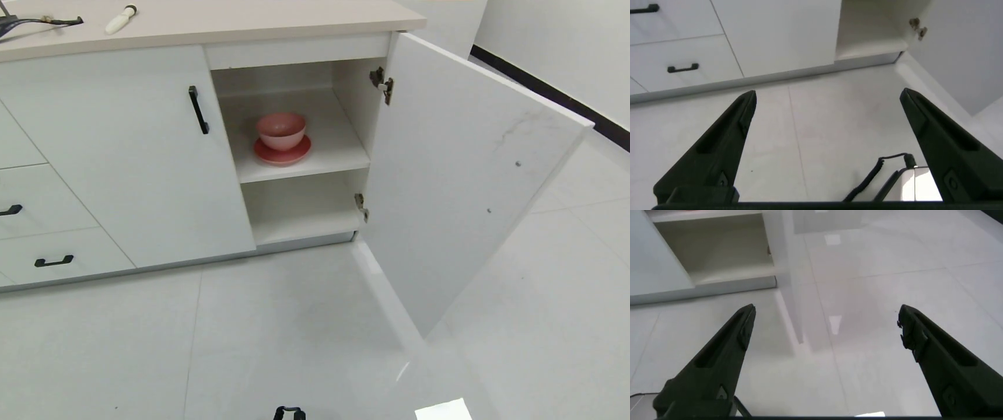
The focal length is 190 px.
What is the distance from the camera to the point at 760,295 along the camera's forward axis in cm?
95.4

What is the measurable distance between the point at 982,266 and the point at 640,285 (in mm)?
1692

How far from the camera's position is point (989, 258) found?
1.07 metres

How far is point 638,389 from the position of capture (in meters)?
0.69

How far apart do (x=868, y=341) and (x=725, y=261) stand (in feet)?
2.57

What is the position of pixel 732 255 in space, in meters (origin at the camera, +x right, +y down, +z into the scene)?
(-0.427, -0.312, 0.962)

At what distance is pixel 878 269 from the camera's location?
40.89 inches

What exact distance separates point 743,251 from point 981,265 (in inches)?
51.57

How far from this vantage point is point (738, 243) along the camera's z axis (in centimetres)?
102.8

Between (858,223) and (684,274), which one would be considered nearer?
(684,274)

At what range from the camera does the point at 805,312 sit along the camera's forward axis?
34.20 inches

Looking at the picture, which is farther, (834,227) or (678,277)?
(834,227)

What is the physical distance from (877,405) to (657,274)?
990 mm

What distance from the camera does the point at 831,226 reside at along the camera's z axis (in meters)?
1.30

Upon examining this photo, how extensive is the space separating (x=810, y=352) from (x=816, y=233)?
35.40 inches

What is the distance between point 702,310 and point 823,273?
2.105ft

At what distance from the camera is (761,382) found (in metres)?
0.69

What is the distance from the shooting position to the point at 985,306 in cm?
85.8

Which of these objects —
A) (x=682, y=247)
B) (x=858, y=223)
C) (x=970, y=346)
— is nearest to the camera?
(x=970, y=346)

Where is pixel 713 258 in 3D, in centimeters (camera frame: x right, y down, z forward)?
(-51.6, -29.0, 94.8)

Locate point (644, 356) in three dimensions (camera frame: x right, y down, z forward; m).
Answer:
(-0.710, 0.168, 0.776)

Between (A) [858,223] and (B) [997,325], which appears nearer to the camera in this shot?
(B) [997,325]

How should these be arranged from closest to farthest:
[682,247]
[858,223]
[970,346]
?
[970,346] → [682,247] → [858,223]
